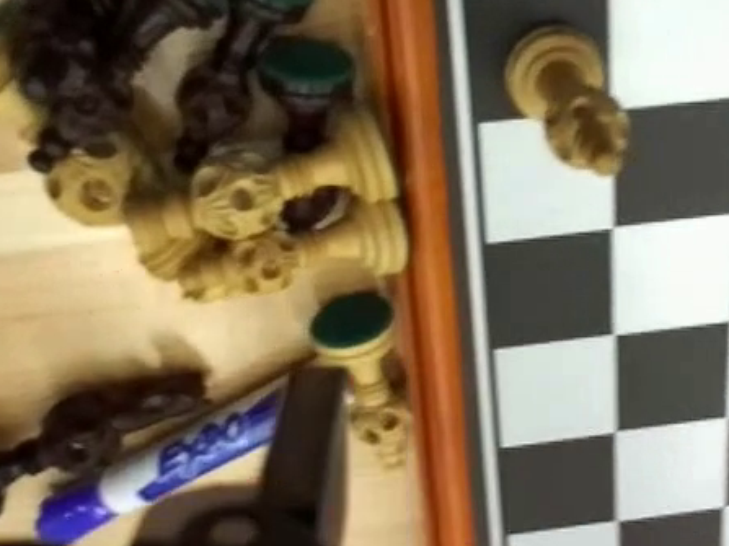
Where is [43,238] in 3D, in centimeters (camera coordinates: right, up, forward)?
(-9.8, 1.0, 37.7)

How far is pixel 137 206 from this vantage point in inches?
13.18

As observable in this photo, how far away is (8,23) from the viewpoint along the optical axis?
12.76 inches

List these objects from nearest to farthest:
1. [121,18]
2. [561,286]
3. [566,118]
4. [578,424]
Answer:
[566,118]
[121,18]
[561,286]
[578,424]

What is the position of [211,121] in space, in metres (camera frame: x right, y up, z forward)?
(-0.042, 0.042, 0.339)

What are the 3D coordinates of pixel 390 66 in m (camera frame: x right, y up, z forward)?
(0.008, 0.059, 0.341)

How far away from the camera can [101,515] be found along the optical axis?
405 millimetres

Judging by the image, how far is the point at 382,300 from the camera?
0.379 m

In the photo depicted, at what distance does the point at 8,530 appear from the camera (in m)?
0.431

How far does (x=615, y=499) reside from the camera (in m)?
0.413

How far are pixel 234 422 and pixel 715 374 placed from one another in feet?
0.524

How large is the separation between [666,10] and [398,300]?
0.399 feet

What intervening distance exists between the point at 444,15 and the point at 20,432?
0.202m

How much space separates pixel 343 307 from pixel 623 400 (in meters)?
0.099

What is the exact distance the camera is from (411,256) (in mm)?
367

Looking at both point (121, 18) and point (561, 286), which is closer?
point (121, 18)

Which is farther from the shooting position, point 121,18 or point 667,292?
point 667,292

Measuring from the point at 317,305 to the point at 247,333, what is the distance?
2.5 centimetres

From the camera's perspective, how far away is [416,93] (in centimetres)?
34.0

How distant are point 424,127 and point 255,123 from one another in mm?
51

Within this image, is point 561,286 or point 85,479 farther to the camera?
point 85,479

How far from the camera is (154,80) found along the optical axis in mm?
353

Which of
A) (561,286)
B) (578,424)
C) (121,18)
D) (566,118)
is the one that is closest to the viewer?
(566,118)
